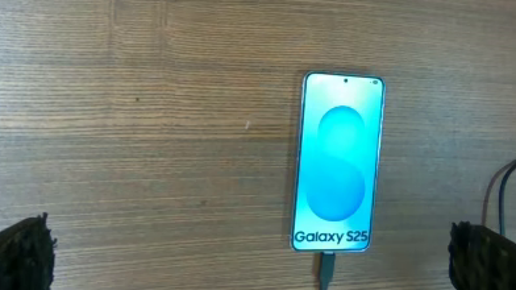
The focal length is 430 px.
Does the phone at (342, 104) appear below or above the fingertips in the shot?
The phone at (342, 104) appears above the fingertips in the shot.

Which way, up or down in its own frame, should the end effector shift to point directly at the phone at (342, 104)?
You'd move down.

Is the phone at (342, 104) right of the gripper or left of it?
I'm going with right.

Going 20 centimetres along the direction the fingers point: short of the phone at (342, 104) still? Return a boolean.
true

